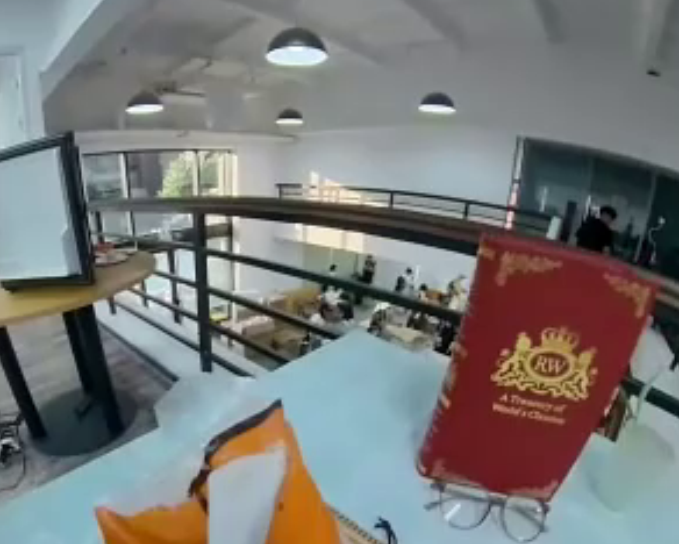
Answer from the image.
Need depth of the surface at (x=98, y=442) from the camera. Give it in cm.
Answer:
approx. 113.6 cm
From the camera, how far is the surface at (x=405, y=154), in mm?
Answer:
approx. 5773 mm
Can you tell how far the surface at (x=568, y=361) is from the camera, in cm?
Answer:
approx. 32.2 cm
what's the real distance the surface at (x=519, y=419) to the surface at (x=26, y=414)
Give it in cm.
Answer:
approx. 174.1 cm
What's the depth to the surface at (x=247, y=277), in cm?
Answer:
approx. 449.9 cm
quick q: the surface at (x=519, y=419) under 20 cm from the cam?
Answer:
no
